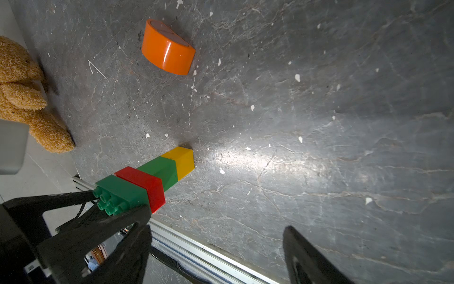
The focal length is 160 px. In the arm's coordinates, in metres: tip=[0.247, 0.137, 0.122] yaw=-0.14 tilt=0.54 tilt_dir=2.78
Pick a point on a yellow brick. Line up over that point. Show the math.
Yellow brick: pixel (182, 155)
Going straight down, the gripper lands at: (269, 157)
Gap right in the picture ≈ -0.120 m
Gap up in the picture ≈ -0.018 m
Picture right, in the arm's axes = (cos(yaw), sin(yaw)) = (cos(-0.14), sin(-0.14)) = (0.990, -0.140)
Picture up, in the arm's axes = (-sin(yaw), cos(yaw)) = (0.140, 0.990)
Move = gap right × picture right + gap up × picture up = -0.120 × (0.990, -0.140) + (-0.018) × (0.140, 0.990) = (-0.121, -0.001) m
Goal = tip + move = (0.247, 0.137) + (-0.121, -0.001) = (0.126, 0.136) m
Distance to move = √((-0.121)² + (-0.001)²) = 0.121 m
Lined up to begin with (within 0.02 m)? 0.121 ≥ 0.02, so no
